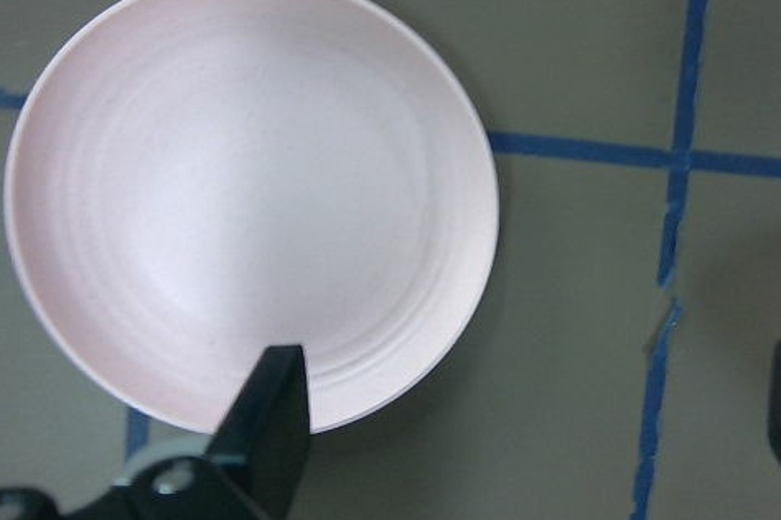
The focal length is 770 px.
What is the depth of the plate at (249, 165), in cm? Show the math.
Physical size ~ 19.7 cm
Edge pixels: (4, 200), (496, 200)
Apparent size = 496 - 4 = 492 px
Distance = focal length * physical size / apparent size = 770 * 19.7 / 492 = 30.8 cm
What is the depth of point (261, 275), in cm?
34.0
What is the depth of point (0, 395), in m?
0.340
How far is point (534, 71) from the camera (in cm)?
35.6
